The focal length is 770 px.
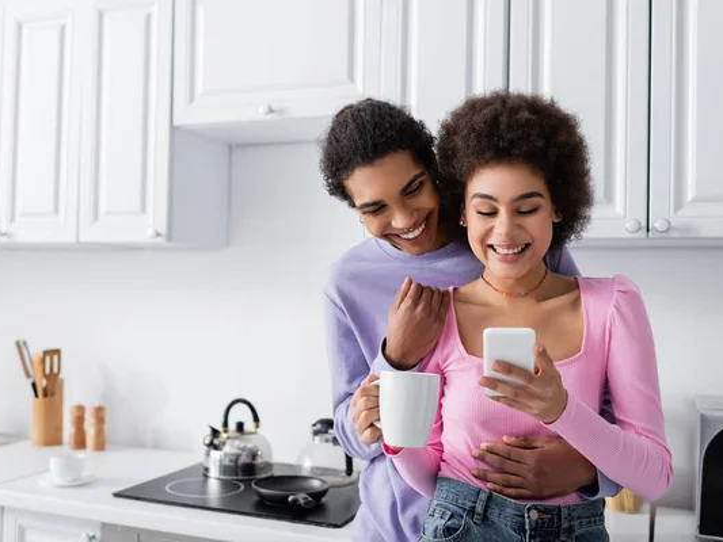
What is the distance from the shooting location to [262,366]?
2381 mm

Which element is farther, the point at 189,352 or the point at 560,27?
the point at 189,352

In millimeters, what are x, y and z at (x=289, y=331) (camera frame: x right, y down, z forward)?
(-219, 184, 2349)

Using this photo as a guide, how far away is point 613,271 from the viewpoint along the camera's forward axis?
6.66 feet

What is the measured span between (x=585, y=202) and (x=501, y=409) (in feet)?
1.10

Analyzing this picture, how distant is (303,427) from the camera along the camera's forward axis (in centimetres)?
233

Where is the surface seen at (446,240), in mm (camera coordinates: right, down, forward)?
(147, -52, 1332)

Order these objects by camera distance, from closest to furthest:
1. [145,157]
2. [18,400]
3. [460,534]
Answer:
[460,534]
[145,157]
[18,400]

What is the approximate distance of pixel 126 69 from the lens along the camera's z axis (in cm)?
215

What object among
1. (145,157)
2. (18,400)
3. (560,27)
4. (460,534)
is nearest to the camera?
(460,534)

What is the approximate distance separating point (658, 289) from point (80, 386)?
1857mm

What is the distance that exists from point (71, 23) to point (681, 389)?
1974mm

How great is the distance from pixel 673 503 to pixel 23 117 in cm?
211

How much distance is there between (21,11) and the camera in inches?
91.2

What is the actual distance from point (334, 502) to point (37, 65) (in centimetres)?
154

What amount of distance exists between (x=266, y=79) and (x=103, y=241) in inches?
26.2

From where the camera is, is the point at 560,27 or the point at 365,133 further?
the point at 560,27

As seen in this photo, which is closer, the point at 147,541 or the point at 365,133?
the point at 365,133

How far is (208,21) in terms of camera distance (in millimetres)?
2050

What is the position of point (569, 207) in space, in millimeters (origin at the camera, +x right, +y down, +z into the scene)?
(301, -91, 1127)

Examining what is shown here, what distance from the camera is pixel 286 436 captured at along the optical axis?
2347 mm

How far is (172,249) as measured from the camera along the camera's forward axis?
2.49 meters

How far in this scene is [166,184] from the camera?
2088 millimetres
